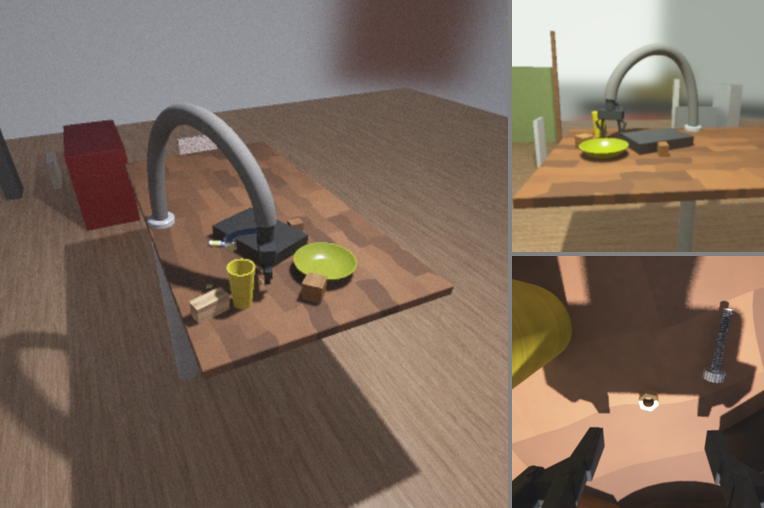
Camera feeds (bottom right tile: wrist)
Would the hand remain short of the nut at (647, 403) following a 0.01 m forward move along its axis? Yes
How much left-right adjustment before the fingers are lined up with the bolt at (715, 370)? About 3.9 cm right, I think.
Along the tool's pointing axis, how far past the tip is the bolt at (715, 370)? Still 1.3 cm.
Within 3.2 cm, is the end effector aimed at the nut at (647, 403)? Yes
